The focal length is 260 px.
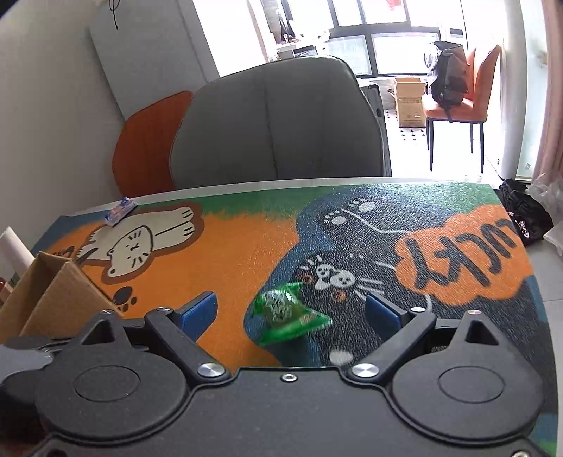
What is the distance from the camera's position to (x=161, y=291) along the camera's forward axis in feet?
0.89

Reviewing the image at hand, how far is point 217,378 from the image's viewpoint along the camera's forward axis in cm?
5.4

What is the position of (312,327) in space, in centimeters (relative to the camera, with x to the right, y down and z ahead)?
(1.7, 6.8, 17.9)

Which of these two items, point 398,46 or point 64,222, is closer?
point 64,222

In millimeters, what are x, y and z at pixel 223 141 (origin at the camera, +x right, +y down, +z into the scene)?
(-146, -203, 549)

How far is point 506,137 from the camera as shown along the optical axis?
1094 mm

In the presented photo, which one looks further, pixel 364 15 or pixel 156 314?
pixel 364 15

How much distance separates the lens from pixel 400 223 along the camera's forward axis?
0.841 ft

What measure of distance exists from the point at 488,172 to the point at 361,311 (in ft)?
5.80

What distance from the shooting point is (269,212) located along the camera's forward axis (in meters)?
0.33

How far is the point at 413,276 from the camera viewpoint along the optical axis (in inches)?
8.16

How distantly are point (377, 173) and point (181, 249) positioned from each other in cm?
33.1

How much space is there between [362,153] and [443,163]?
4.887 feet

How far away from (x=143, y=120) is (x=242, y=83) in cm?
50.2

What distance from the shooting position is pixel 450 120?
3.934 ft

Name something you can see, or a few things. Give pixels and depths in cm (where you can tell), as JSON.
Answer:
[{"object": "white roll", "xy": [14, 250]}, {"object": "cartoon mat", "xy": [246, 253], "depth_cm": 28.3}, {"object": "cardboard box", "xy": [52, 291]}]

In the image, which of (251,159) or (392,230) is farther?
(251,159)

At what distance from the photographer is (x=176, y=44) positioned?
634mm
